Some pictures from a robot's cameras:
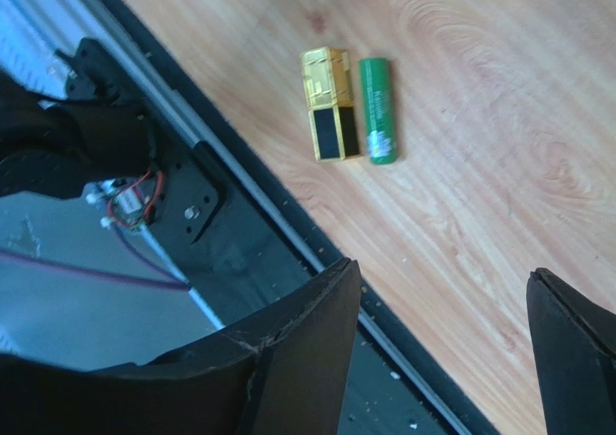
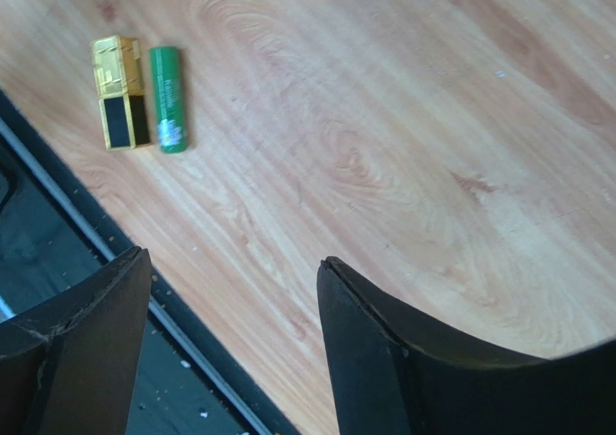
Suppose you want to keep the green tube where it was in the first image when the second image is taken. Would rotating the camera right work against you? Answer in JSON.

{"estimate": "yes"}

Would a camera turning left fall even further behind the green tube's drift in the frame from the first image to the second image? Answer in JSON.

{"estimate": "no"}

